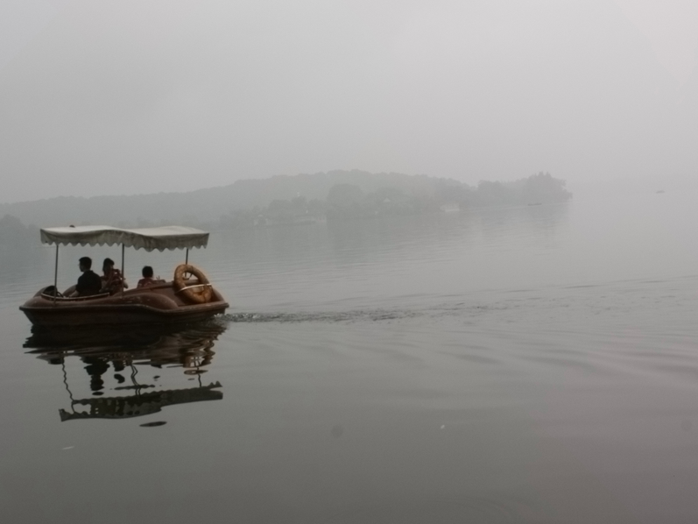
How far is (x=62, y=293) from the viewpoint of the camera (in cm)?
2159

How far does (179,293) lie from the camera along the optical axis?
19.8 m

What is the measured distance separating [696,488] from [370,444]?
10.9 feet

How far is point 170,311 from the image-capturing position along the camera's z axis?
1919cm

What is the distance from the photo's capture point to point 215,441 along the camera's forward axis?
362 inches

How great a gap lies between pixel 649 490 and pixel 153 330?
1455cm

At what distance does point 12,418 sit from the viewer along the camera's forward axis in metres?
11.2

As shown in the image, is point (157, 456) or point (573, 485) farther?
point (157, 456)

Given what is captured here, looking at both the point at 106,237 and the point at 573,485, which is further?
the point at 106,237

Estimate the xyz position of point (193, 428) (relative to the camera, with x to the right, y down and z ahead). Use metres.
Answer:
(-1.99, 2.13, 9.90)

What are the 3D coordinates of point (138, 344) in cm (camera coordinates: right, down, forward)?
(-485, 191, 1775)

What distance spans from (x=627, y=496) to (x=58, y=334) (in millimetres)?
16328

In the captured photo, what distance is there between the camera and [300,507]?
6997 mm

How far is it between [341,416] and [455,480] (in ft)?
9.46

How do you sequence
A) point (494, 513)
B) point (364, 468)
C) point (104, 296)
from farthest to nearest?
point (104, 296)
point (364, 468)
point (494, 513)

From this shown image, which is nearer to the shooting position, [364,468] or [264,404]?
[364,468]

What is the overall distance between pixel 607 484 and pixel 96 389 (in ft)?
28.8

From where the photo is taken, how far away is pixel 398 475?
7714 mm

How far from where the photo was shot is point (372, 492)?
7.30m

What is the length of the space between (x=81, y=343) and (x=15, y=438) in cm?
898

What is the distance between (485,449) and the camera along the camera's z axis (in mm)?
8318

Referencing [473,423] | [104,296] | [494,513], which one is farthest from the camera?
[104,296]

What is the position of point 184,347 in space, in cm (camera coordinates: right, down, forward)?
(-364, 189, 1705)
